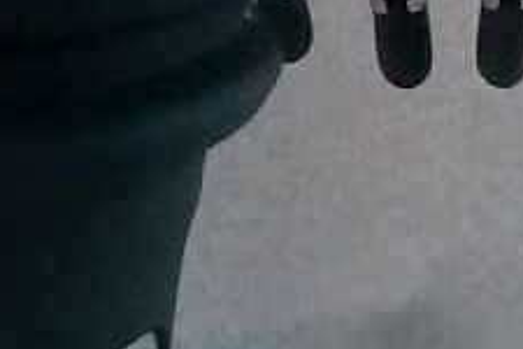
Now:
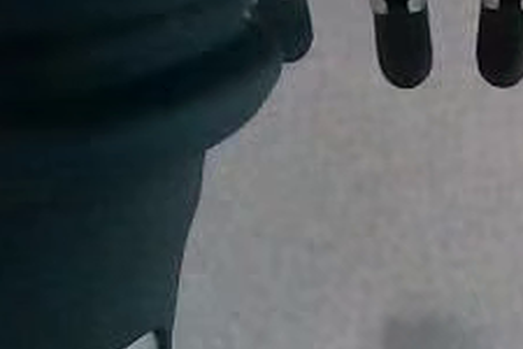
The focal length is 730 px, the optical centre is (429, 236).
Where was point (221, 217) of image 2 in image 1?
hidden
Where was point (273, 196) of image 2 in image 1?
hidden
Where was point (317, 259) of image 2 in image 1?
[249, 237]
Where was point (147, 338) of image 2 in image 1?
on the gripper
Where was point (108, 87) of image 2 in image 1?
on the gripper
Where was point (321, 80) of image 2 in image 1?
hidden
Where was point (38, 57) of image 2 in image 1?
on the gripper
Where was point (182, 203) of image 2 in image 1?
on the gripper
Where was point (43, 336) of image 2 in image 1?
on the gripper
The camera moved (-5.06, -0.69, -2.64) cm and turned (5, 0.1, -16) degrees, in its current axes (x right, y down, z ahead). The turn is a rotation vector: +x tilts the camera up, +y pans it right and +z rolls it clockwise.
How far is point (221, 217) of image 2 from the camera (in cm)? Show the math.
In image 1: hidden, so can't triangulate
Depth by eye ≈ 58.3 cm
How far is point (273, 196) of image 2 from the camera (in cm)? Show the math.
In image 1: hidden, so can't triangulate
Depth by eye ≈ 59.2 cm
